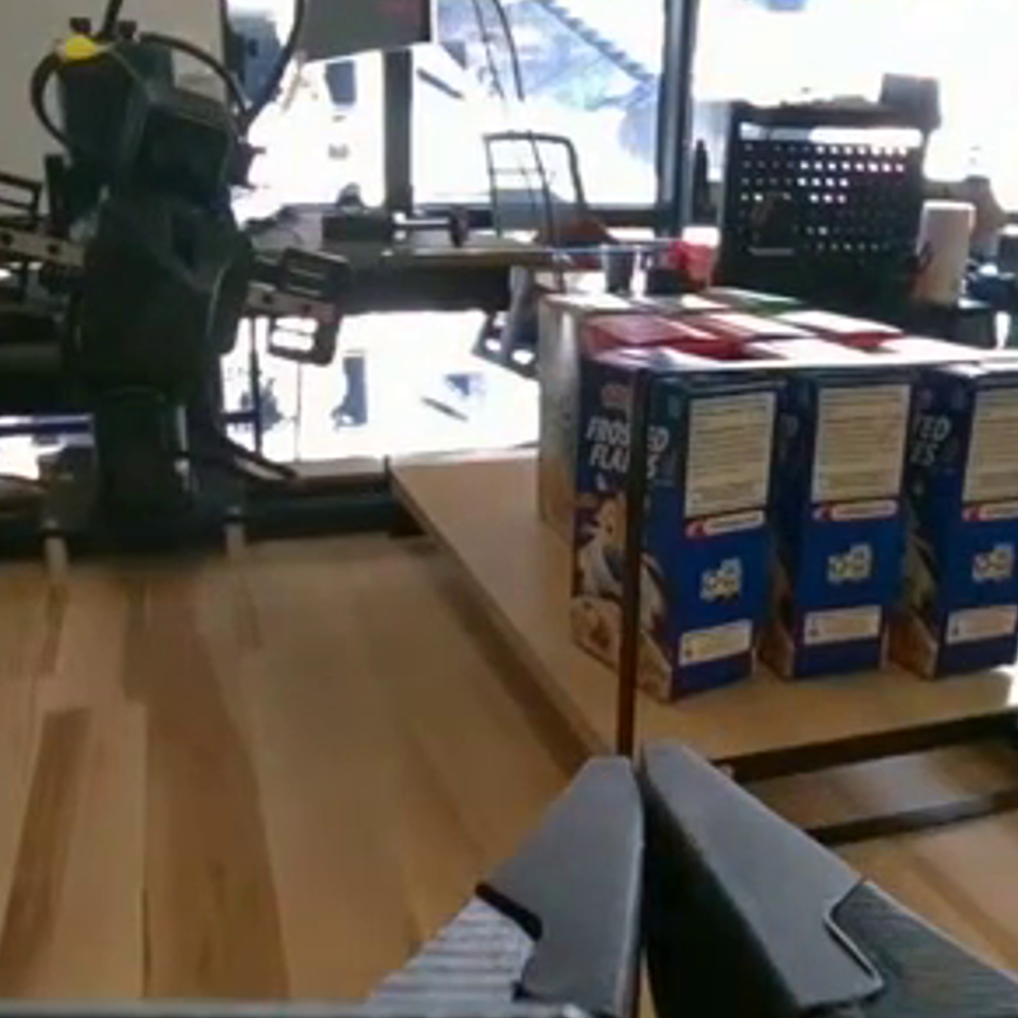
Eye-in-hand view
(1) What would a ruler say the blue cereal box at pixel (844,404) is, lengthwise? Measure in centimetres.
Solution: It comes to about 11.8 cm.
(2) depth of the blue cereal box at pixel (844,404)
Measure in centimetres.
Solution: Depth: 40.9 cm.
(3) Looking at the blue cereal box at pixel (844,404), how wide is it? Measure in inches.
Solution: 2.0 in
